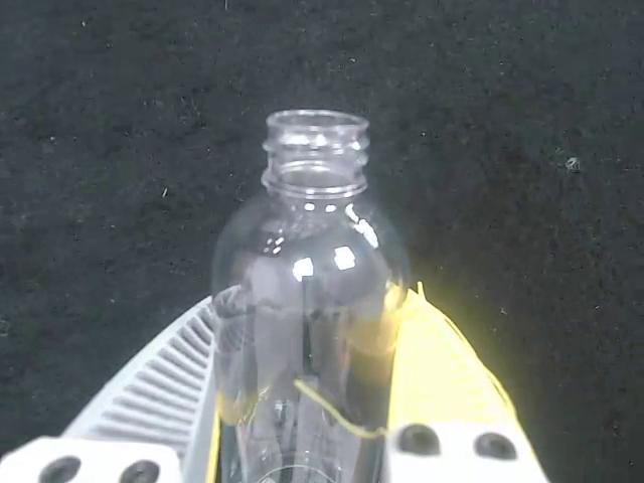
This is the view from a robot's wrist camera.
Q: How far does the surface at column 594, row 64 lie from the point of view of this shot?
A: Approx. 23.7 centimeters
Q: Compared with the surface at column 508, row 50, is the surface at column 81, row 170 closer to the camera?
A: Yes
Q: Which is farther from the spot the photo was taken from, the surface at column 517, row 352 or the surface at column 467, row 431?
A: The surface at column 517, row 352
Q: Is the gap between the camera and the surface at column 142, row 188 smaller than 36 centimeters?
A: Yes
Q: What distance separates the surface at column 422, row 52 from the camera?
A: Approx. 21.1 centimeters
